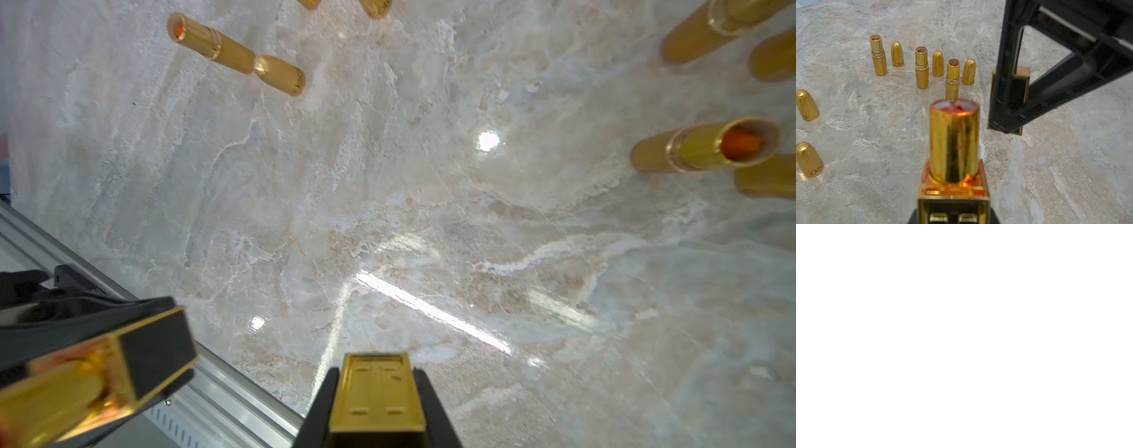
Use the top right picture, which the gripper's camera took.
Prompt: Determine the displacement, expressed in the gripper frame, that brings the fingertips to the lipstick located at (954, 162).
Response: 0 millimetres to the right, 34 millimetres up, 7 millimetres back

